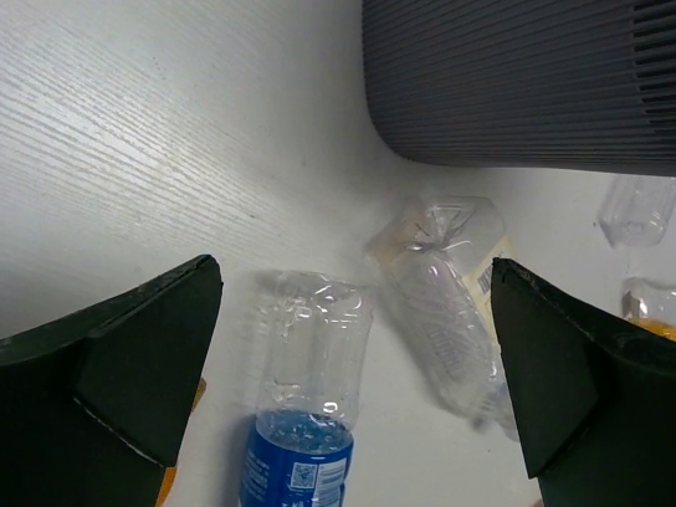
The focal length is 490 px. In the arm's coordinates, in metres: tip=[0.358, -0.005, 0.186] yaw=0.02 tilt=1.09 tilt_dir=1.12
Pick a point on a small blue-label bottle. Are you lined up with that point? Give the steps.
Small blue-label bottle: pixel (298, 451)
Spot straight below the gripper: (167, 248)
Gap right in the picture ≈ 0.055 m
Gap up in the picture ≈ -0.114 m
Picture right, in the arm's axes = (cos(yaw), sin(yaw)) = (cos(0.02), sin(0.02)) = (1.000, 0.020)
Picture up, in the arm's axes = (-sin(yaw), cos(yaw)) = (-0.020, 1.000)
Move = gap right × picture right + gap up × picture up = 0.055 × (1.000, 0.020) + (-0.114) × (-0.020, 1.000) = (0.057, -0.113) m
New position = tip + move = (0.358, -0.005) + (0.057, -0.113) = (0.415, -0.118) m
Length of the move = √(0.057² + (-0.113)²) = 0.127 m
Lined up (within 0.02 m)? 0.127 ≥ 0.02, so no
